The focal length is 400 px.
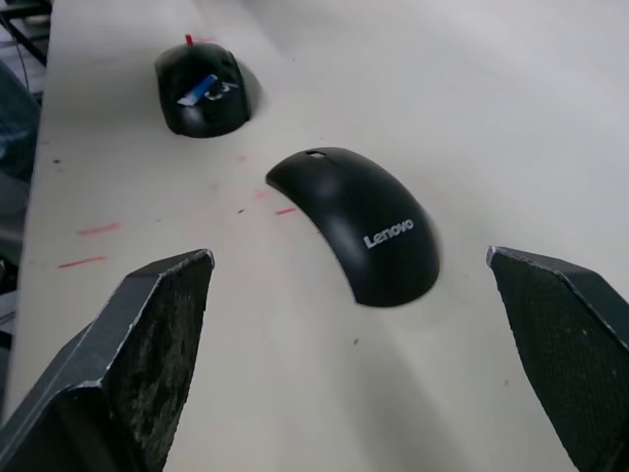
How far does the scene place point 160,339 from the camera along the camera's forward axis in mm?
69

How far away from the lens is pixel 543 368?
7.9 centimetres

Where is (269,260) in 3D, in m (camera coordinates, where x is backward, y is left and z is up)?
(-0.203, 0.023, -0.012)

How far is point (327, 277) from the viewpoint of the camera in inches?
7.72

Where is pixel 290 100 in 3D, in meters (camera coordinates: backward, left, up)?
(-0.290, 0.017, 0.098)

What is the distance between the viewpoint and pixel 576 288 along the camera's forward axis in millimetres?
70

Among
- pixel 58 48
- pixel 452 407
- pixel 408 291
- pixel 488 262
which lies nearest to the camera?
pixel 488 262

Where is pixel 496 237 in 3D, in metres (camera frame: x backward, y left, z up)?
(-0.209, -0.096, 0.000)

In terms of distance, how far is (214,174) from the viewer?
244mm

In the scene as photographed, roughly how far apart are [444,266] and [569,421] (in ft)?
0.424

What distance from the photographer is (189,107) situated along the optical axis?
10.12 inches

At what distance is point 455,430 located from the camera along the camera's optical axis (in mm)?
150

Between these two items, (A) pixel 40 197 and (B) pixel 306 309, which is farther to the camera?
(A) pixel 40 197

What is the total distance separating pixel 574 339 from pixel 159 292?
7.3 cm

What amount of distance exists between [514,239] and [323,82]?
181 mm

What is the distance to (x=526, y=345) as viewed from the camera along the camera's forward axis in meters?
0.085

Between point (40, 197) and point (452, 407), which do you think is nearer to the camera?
point (452, 407)

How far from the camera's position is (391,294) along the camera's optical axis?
18.1 cm

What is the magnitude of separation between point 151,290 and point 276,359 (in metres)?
0.111

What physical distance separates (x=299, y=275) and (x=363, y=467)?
0.088 metres

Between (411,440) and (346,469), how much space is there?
26 millimetres

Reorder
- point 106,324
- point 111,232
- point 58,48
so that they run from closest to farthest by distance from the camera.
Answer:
1. point 106,324
2. point 111,232
3. point 58,48

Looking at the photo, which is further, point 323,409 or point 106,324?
point 323,409
